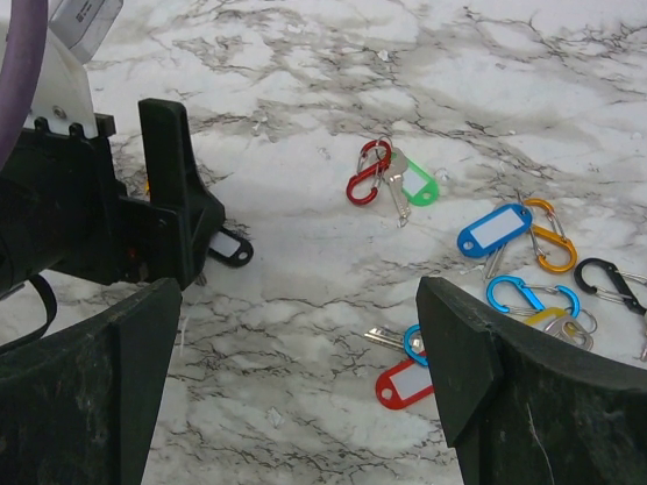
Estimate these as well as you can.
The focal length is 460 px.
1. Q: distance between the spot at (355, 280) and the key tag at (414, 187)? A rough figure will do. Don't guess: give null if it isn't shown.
roughly 77mm
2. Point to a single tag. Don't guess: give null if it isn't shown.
(406, 385)
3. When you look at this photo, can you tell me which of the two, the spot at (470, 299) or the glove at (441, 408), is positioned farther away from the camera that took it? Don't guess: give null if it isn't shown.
null
